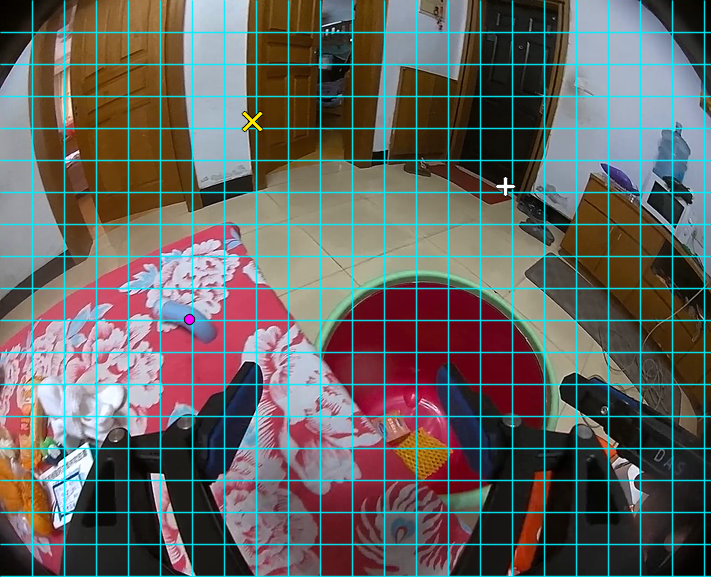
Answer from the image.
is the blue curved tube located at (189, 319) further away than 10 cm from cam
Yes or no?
yes
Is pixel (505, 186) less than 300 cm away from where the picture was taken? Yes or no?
yes
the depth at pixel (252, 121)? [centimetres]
Estimated at 131.0 cm.
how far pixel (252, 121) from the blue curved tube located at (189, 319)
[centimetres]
That's roughly 160.3 cm.
